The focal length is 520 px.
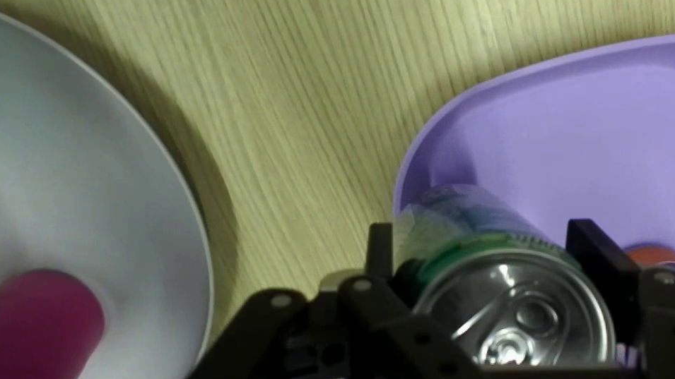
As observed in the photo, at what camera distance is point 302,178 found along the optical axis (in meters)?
0.265

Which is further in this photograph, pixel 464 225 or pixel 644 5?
pixel 644 5

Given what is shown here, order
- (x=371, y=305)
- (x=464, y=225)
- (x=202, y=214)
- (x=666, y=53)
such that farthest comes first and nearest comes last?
1. (x=202, y=214)
2. (x=666, y=53)
3. (x=464, y=225)
4. (x=371, y=305)

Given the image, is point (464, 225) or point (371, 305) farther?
point (464, 225)

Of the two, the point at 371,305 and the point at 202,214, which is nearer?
the point at 371,305

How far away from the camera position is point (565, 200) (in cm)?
25.4

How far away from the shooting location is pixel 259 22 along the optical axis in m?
0.245

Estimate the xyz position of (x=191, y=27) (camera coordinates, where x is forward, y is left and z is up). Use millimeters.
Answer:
(249, 66, 75)

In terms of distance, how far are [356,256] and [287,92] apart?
0.301 feet

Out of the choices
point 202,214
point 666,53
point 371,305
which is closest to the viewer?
point 371,305

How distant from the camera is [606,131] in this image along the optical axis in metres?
0.241

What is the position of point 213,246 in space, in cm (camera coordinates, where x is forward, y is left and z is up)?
(28.1, 6.5, -3.0)

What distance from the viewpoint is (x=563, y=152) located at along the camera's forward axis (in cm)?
24.6

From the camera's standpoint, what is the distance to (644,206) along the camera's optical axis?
0.251 metres

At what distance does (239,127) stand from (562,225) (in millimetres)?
171

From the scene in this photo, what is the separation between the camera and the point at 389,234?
0.497ft

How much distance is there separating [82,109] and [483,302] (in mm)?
214

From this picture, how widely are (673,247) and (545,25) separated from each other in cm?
13.5

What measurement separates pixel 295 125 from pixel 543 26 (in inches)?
4.94

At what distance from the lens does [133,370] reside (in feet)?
0.989

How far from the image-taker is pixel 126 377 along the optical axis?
0.303 metres

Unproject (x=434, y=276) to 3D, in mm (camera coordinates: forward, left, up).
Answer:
(131, -25, -22)

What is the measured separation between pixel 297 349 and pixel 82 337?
19.0 centimetres
